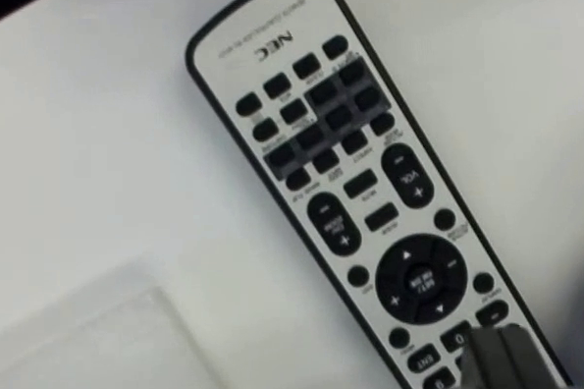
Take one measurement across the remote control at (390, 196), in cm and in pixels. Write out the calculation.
Real span ≈ 4.9 cm
Edges: (308, 246), (442, 166)
Apparent span = sqrt((442 - 308)^2 + (246 - 166)^2) = 156 px
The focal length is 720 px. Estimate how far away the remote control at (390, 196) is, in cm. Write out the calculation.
Depth = focal length * real span / apparent span = 720 * 4.9 / 156 = 22.6 cm
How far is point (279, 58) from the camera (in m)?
0.218
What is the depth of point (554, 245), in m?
0.256
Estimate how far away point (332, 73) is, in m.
0.219
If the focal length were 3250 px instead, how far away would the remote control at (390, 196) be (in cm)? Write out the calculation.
Depth = focal length * real span / apparent span = 3250 * 4.9 / 156 = 102.1 cm
